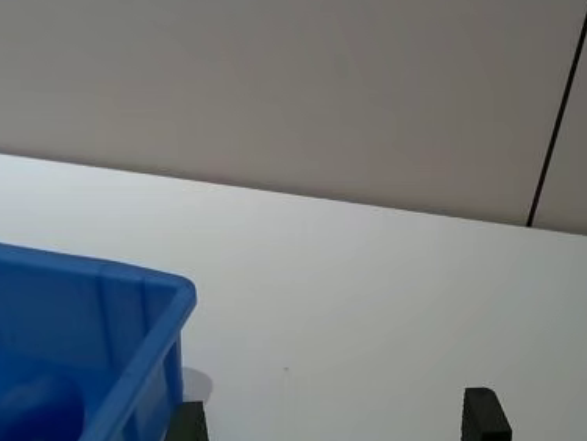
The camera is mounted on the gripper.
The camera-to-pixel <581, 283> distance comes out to 460 millimeters.
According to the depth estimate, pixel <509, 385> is 366 millimeters from the camera.
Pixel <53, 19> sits 532 millimeters from the camera.
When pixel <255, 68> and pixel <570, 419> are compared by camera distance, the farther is pixel <255, 68>.
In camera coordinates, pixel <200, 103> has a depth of 545 millimeters.
